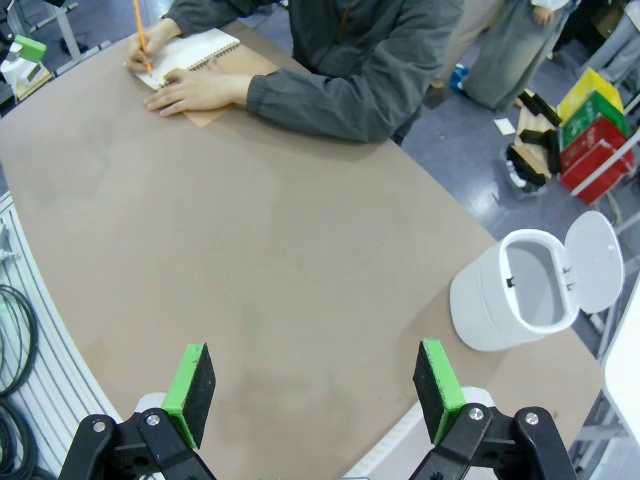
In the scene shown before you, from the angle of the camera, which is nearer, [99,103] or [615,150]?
[99,103]

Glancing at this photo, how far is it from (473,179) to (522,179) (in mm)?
272

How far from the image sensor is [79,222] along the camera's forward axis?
47.3 centimetres

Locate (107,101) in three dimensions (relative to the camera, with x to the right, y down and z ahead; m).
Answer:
(-0.405, -0.281, 0.569)

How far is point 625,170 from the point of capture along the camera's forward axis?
1479 mm

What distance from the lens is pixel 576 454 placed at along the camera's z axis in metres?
1.25

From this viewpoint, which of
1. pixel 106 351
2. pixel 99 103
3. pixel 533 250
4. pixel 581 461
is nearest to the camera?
pixel 106 351

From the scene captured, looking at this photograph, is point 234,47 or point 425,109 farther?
point 425,109

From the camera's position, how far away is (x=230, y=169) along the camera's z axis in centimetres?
54.0

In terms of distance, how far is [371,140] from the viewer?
0.58 meters

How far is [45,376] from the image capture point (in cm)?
49.5

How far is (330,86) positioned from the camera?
0.53 metres

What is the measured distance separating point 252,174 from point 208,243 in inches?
5.08

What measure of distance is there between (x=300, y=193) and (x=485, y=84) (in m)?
1.82

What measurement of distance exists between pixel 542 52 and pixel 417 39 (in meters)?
1.63

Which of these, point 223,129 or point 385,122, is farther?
point 223,129

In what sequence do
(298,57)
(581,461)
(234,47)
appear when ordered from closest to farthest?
(234,47) → (298,57) → (581,461)

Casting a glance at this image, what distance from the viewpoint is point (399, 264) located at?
51.3cm

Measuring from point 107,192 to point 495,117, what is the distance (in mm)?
2176

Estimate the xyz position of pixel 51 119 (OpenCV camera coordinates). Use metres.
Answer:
(-0.527, -0.254, 0.541)

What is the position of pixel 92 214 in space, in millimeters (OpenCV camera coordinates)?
(-349, -53, 480)

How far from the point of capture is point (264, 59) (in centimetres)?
64.7

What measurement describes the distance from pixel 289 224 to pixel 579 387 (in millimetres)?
552
